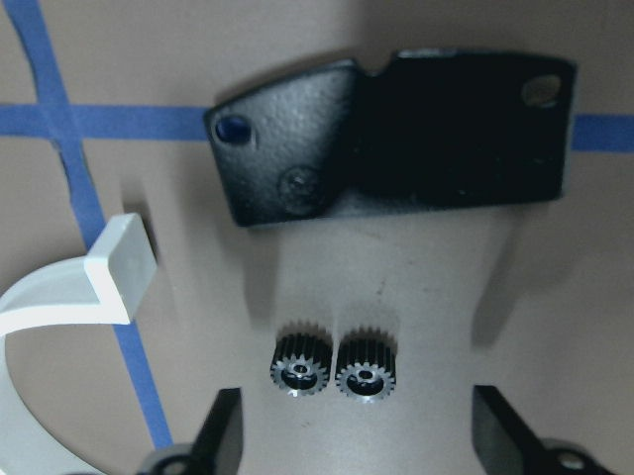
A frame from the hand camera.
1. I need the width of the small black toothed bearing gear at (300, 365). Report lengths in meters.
0.022 meters
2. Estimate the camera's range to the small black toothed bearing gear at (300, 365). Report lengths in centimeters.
17.3 centimeters
